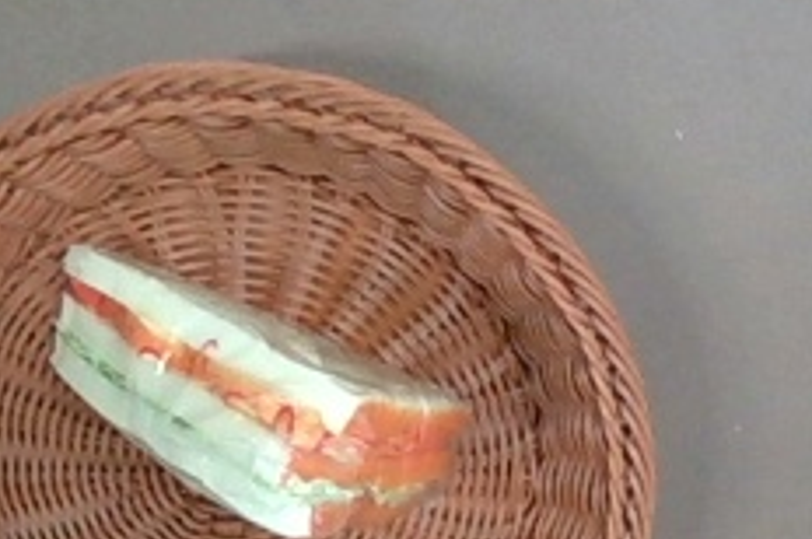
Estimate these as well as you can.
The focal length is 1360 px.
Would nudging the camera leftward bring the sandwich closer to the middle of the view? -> Yes.
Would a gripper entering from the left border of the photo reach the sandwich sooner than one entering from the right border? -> Yes.
